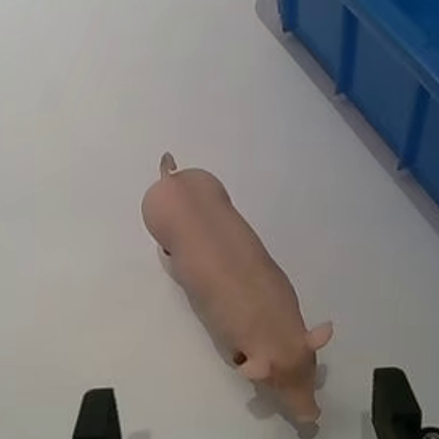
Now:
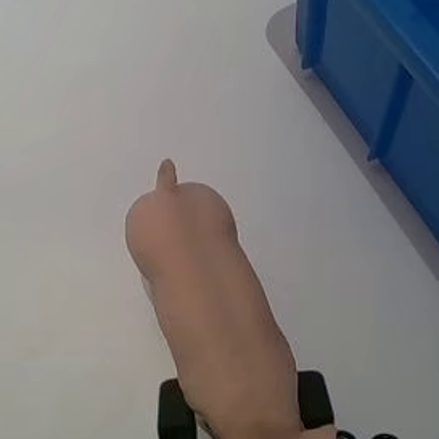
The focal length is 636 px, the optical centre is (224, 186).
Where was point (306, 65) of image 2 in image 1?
[286, 29]
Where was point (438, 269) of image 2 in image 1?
[393, 172]
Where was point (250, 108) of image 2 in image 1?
[244, 65]
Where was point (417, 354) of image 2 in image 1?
[377, 234]
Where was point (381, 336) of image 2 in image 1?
[349, 223]
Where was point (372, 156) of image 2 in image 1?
[338, 91]
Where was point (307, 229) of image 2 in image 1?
[291, 150]
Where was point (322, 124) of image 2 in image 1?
[301, 73]
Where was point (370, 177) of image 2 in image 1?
[340, 110]
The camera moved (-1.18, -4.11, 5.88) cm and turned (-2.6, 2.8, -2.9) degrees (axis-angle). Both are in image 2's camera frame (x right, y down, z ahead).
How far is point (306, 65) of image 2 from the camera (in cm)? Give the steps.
Match in image 1: (286, 29)
Lens distortion: small
Corrected for the turn = (286, 29) rotated by (2.6, -2.8, 2.9) degrees = (264, 1)
Parallax in y = 1 - 65 = -64 px
Pixels from centre = 1 - 186 = -185 px
Depth = (focal length * move down - pixels from centre * move ahead) / parallax = (636 * (-4.11) - (-185) * 5.88) / (-64) = (-2613.96 - (-1087.8)) / (-64) = -1526.16 / (-64) = 23.8 cm
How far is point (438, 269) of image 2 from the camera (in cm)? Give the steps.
Match in image 1: (393, 172)
Lens distortion: small
Corrected for the turn = (393, 172) rotated by (2.6, -2.8, 2.9) degrees = (362, 151)
Parallax in y = 151 - 269 = -118 px
Pixels from centre = 151 - 186 = -35 px
Depth = (focal length * move down - pixels from centre * move ahead) / parallax = (636 * (-4.11) - (-35) * 5.88) / (-118) = (-2613.96 - (-205.8)) / (-118) = -2408.16 / (-118) = 20.4 cm
